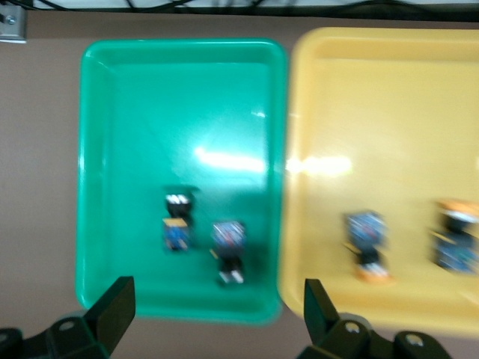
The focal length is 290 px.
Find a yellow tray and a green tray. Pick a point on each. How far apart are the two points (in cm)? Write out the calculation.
Yellow tray: at (383, 131), depth ≈ 35.0 cm
Green tray: at (183, 114), depth ≈ 37.0 cm
Offset in the image plane ≈ 24.8 cm
Depth offset = 37.0 − 35.0 = 2.0 cm
Distance = √(offset in the image plane² + depth offset²) = √(24.8² + 2.0²) = 24.9 cm
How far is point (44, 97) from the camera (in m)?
0.385
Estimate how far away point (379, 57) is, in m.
0.347
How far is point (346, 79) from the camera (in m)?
0.353
